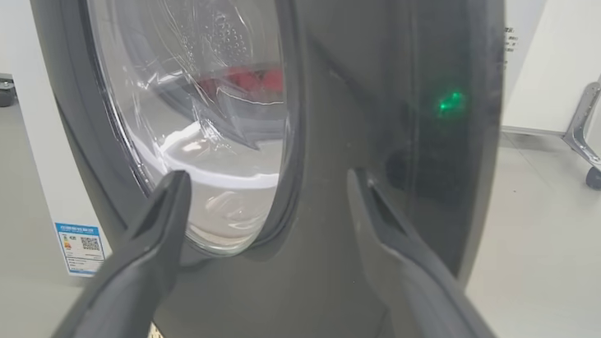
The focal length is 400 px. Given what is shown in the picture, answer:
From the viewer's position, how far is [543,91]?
1.114 meters

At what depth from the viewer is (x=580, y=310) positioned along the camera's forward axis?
75.3 cm

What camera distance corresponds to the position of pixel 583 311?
2.464 ft

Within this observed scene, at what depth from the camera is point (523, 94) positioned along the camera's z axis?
3.654 ft

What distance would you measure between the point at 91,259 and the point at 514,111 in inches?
43.21

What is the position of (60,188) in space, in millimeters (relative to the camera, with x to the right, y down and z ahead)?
(-336, 29, 539)

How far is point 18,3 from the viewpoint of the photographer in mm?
402

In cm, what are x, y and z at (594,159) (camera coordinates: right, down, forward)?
(77.1, -2.5, 111.1)

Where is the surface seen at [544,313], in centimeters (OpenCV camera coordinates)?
(41.5, 24.6, 73.5)

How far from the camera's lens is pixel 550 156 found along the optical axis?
4.030ft

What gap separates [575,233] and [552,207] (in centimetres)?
9.1

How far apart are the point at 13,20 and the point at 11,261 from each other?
450 millimetres

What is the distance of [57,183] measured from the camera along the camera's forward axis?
53.5 cm

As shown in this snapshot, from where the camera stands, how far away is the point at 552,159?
4.006ft

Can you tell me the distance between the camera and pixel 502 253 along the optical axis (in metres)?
0.852
